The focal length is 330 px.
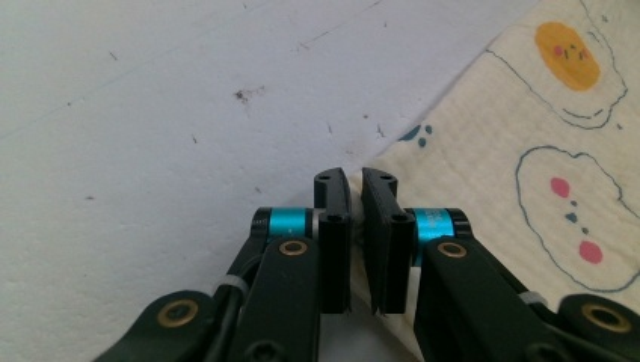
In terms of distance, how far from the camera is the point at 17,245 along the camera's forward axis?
0.097m

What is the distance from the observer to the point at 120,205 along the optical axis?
107 mm

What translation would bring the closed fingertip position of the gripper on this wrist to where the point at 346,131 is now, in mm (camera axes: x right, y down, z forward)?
(1, -26, 21)

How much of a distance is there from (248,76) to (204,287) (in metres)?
0.089

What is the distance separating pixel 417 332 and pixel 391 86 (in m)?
0.109

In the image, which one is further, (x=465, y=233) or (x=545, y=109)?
(x=545, y=109)

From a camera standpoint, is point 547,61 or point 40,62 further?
point 547,61

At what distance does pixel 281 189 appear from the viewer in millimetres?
117

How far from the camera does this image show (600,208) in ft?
0.427

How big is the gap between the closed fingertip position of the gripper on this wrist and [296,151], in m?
0.029

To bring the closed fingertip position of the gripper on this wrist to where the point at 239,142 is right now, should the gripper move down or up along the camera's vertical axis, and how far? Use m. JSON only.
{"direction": "up", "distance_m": 0.021}

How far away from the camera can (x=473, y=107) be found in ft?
0.488

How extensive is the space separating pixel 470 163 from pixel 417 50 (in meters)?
0.076

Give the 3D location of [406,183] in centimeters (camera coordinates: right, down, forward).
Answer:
(2.9, 0.1, 10.8)

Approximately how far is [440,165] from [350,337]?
0.065m

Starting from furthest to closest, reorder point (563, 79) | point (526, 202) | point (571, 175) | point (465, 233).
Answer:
point (563, 79), point (571, 175), point (526, 202), point (465, 233)

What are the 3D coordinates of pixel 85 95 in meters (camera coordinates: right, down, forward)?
(-0.091, -0.033, 0.127)

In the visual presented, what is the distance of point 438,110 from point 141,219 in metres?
0.125

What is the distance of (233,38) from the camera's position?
152 millimetres

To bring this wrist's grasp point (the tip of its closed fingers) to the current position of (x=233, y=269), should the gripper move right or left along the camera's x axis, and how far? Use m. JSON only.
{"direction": "left", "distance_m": 0.029}

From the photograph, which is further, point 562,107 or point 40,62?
point 562,107

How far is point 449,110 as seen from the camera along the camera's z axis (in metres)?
0.145

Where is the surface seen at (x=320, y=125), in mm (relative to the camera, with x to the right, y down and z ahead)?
(1, -22, 133)

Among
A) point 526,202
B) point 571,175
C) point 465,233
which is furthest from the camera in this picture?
point 571,175

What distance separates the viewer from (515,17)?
19.5cm

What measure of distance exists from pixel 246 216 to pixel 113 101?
73 millimetres

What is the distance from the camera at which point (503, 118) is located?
14.8 centimetres
